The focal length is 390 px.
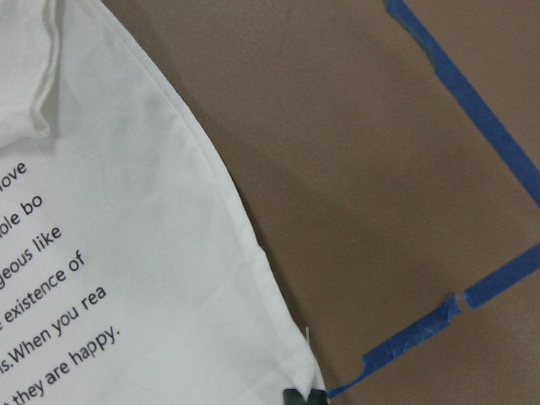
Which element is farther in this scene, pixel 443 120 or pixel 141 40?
pixel 141 40

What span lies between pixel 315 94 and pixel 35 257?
0.618 ft

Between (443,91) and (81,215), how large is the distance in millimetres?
209

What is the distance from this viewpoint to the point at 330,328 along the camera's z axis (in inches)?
8.05

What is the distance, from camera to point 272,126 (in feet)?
0.692

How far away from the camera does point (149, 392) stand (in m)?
0.219

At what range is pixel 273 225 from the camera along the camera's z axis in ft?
0.690

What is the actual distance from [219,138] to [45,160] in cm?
10.7

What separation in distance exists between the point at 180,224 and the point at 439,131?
144 mm

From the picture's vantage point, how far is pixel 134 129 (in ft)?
0.729

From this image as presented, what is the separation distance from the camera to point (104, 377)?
0.732ft

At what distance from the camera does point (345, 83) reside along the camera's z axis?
0.670 feet

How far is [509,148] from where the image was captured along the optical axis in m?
0.190

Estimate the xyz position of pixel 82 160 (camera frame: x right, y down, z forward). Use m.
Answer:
(-0.110, -0.024, 0.227)

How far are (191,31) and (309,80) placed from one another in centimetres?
7.3

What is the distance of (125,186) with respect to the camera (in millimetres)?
223

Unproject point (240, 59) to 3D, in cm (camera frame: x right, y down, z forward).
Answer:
(-1.7, -7.8, 21.4)

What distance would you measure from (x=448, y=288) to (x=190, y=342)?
0.139 m

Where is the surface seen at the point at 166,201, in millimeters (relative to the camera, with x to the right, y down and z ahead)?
(-58, 0, 218)

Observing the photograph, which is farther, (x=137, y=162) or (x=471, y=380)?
(x=137, y=162)
